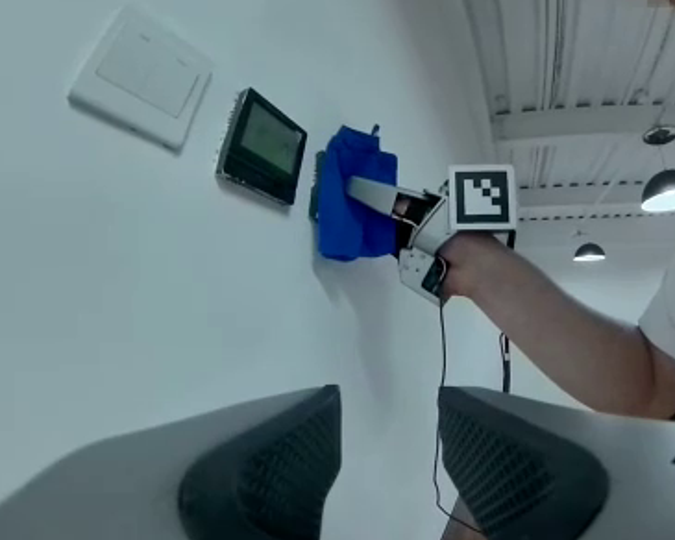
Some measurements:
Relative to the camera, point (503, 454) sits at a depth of 0.057 metres.
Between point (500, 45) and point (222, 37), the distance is 3.324 metres.
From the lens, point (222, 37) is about 0.205 metres away.
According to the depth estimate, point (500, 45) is 2.064 metres from the camera.
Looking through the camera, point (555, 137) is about 2.667 metres away.
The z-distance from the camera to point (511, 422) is 0.058 metres.
